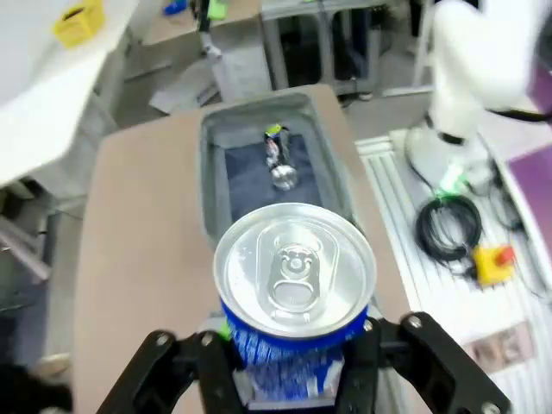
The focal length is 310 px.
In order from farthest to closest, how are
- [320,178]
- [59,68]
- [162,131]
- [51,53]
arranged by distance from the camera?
[51,53] > [59,68] > [162,131] > [320,178]

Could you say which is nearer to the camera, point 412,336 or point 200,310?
point 412,336

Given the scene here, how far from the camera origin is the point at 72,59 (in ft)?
4.086

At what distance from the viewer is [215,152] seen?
61.1 centimetres

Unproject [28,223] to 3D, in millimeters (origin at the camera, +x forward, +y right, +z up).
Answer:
(1805, -1849, -90)

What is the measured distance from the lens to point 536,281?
1.708 feet

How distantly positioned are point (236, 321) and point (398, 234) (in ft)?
2.013

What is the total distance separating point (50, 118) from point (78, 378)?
876 mm

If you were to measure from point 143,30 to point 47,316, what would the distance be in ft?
8.136

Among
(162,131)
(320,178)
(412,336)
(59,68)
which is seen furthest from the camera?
(59,68)

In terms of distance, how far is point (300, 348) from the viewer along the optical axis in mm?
91

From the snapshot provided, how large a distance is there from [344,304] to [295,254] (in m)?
0.023

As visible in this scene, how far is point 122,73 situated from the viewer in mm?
2470

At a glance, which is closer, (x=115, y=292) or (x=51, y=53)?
(x=115, y=292)

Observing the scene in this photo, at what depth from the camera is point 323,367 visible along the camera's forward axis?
96mm

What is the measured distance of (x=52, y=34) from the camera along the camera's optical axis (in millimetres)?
1390

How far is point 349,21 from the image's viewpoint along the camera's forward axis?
1.632 metres

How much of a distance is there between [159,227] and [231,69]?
4.456ft

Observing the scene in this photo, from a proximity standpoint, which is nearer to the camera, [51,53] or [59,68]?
[59,68]

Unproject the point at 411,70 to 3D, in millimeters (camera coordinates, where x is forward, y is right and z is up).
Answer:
(2018, 1007, 1054)

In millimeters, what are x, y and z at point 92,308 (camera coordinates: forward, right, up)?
(497, -344, -181)

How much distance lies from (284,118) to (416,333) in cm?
57.4

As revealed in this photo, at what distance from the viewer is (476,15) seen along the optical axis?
0.337 m
